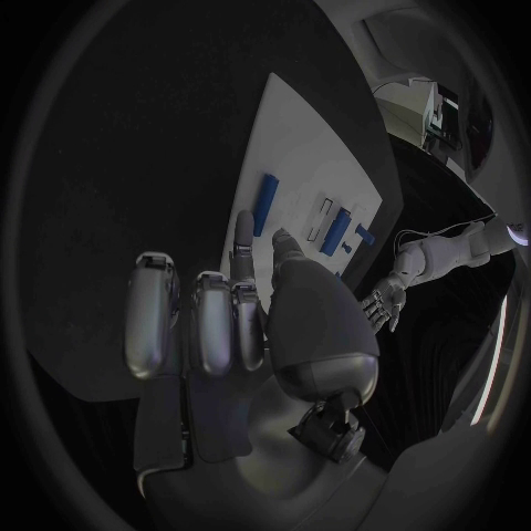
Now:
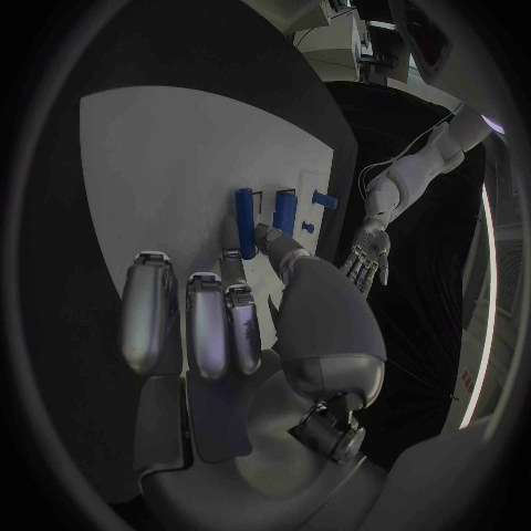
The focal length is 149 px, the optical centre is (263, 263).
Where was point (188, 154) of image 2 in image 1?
[303, 150]
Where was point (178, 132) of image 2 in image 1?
[303, 133]
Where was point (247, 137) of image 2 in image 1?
[334, 160]
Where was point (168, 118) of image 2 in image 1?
[302, 121]
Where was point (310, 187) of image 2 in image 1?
[357, 219]
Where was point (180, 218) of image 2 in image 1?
[283, 186]
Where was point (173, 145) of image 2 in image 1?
[298, 139]
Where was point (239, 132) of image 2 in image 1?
[332, 154]
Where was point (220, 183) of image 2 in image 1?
[311, 180]
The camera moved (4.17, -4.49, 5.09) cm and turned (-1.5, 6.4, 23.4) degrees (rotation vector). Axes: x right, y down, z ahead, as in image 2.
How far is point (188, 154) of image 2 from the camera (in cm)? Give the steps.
Match in image 1: (303, 150)
Lens distortion: too large to triangulate
Depth ~ 9.4 cm
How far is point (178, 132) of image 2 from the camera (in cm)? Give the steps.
Match in image 1: (303, 133)
Lens distortion: too large to triangulate
Depth ~ 8.1 cm
